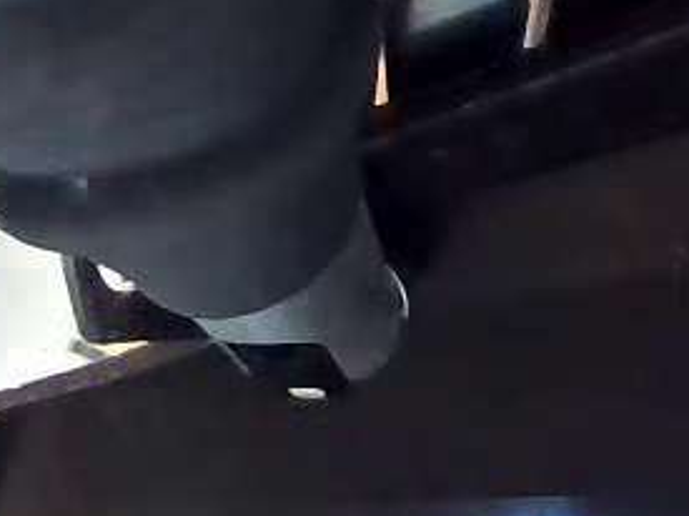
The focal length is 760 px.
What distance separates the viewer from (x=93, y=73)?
6.0 cm

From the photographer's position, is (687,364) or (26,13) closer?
(26,13)

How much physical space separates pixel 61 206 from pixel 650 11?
7.7 cm

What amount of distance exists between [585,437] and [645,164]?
0.042 metres

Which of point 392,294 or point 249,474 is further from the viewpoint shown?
point 249,474

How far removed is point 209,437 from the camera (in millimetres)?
154

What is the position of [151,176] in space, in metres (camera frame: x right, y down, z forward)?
(-0.019, -0.008, 0.073)

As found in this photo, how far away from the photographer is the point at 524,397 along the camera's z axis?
0.124m

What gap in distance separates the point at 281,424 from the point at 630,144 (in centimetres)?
7.8

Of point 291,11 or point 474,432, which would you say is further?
point 474,432

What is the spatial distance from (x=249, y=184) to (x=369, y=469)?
0.253 feet

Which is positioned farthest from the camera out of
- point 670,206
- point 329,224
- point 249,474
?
point 249,474

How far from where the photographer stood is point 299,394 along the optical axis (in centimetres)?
14.1

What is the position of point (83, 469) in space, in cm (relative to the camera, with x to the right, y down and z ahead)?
(-6.1, 4.9, 17.7)

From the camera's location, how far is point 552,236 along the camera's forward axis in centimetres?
12.0

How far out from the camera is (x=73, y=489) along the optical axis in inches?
7.02

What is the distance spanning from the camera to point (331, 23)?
0.230ft

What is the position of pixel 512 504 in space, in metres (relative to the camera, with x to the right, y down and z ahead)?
(0.027, 0.039, 0.125)

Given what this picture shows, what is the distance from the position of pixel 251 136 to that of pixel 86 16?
2.0 cm

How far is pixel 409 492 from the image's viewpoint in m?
0.133

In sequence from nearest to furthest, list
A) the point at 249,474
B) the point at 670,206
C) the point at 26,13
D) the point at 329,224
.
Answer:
the point at 26,13
the point at 329,224
the point at 670,206
the point at 249,474

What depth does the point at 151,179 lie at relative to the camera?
0.073 metres

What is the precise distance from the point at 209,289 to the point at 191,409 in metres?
0.076
